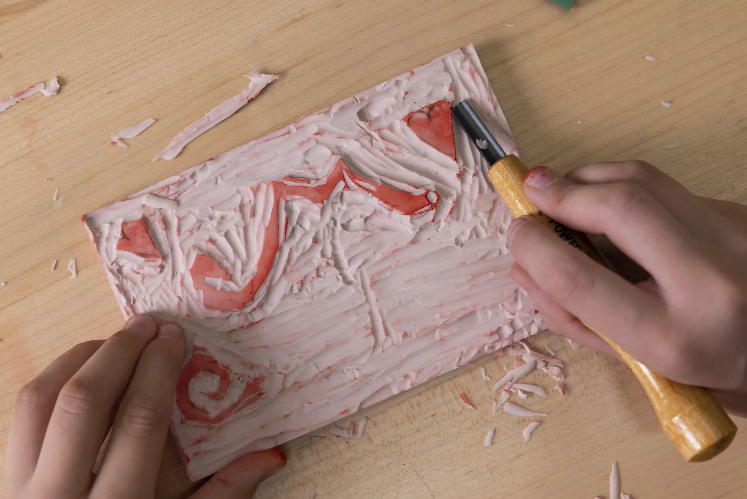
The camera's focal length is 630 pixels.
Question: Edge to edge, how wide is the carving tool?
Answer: 2.4 centimetres

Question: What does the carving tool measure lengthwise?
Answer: 16.5 centimetres

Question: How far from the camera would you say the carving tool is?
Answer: 23.9 centimetres

